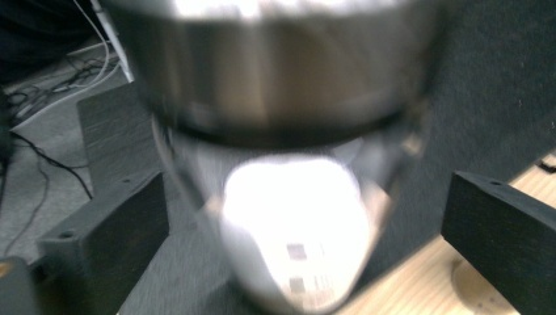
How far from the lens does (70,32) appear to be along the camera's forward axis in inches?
74.36

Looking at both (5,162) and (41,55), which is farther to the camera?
(41,55)

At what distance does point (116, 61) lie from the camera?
1.965 m

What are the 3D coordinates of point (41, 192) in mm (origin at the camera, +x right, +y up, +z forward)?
(-1087, -158, 1296)

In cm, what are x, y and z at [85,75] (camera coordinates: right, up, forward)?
(-131.7, 56.5, 193.6)

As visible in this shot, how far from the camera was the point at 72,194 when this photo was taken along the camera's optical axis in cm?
127.6

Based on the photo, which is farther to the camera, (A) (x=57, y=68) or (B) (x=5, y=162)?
(A) (x=57, y=68)

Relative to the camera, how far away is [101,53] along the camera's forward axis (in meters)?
2.009

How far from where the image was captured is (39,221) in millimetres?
1197

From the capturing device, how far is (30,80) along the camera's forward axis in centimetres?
190.2

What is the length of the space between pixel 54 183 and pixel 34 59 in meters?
1.055

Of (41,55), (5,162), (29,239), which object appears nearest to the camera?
(29,239)

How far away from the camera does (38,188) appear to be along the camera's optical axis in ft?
4.304

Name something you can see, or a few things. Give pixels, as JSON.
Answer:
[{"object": "shiny jar", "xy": [289, 163]}]

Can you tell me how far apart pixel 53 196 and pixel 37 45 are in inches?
45.83

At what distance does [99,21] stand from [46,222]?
1.427 metres

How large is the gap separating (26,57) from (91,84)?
0.405 m

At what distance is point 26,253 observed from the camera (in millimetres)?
1103
